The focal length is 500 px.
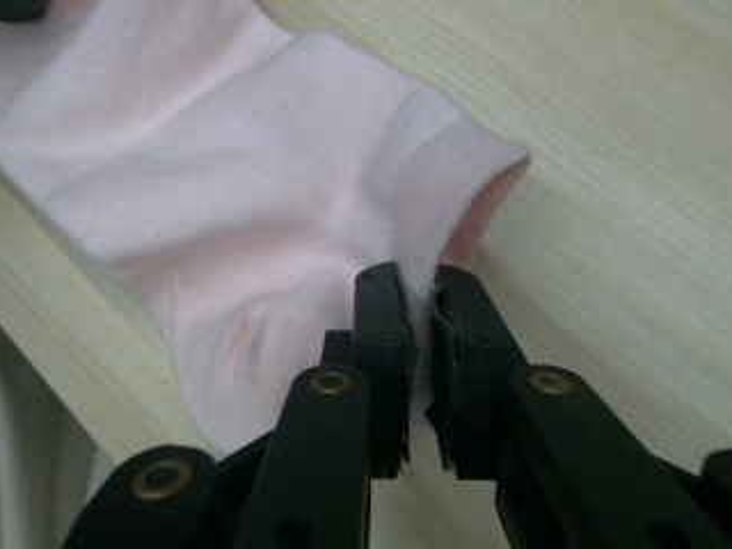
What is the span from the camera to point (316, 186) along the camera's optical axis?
0.404 ft

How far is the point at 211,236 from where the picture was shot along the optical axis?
0.418ft

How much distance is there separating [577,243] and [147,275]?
11.1cm

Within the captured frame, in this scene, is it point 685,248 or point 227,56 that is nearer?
point 685,248

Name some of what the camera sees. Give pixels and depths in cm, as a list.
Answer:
- sock [229,195]: 12.6 cm

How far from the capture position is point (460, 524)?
11.7cm

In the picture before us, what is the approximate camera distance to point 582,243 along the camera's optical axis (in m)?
0.125

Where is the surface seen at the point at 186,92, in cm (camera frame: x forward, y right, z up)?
(14.3, -5.2, 5.3)

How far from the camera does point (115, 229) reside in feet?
0.427

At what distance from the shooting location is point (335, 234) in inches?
4.70

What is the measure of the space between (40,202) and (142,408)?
6.7 centimetres

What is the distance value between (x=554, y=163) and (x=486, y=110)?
0.077 ft

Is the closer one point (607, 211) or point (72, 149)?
point (607, 211)

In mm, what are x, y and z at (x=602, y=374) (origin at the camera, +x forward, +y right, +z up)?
(119, 57, -24)

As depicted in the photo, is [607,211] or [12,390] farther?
[12,390]

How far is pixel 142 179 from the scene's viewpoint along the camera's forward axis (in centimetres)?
13.5

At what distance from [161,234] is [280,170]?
3.5 cm

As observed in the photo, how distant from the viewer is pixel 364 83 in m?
0.126
